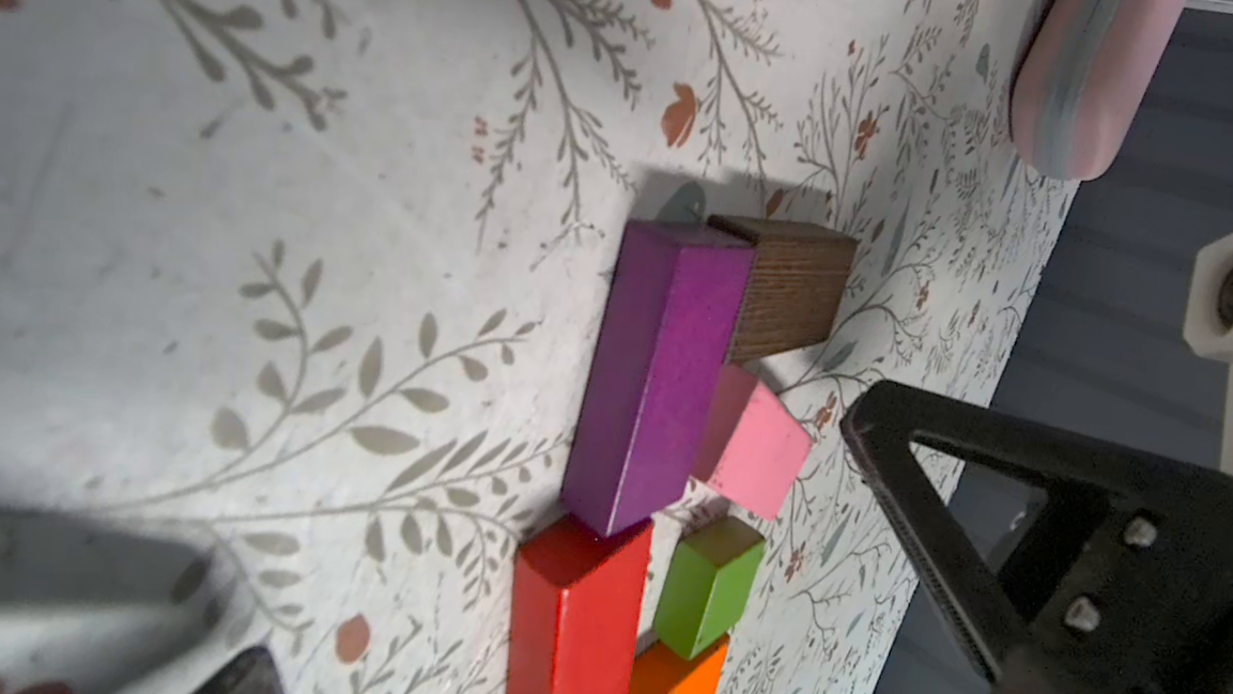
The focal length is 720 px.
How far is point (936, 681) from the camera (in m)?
0.651
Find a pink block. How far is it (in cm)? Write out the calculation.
Pixel: (755, 442)
Opposite edges: (724, 497), (775, 394)
Size in the image = sqrt((775 - 724)^2 + (497 - 394)^2) = 115 px
True size ≈ 2.7 cm
Depth = focal length * true size / size in the image = 720 * 2.7 / 115 = 16.9 cm
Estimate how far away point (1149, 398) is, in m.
0.603
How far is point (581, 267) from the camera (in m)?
0.132
